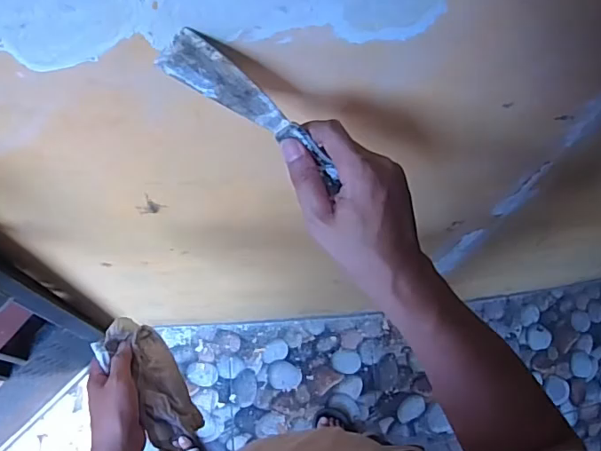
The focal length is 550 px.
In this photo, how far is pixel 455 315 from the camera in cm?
41.4

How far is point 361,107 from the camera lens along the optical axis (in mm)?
475

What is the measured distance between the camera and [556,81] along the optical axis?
0.462 m

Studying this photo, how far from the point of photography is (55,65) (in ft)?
1.174

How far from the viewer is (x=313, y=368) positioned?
4.836 ft

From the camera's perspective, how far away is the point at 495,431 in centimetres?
43.1

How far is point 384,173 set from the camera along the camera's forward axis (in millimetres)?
392
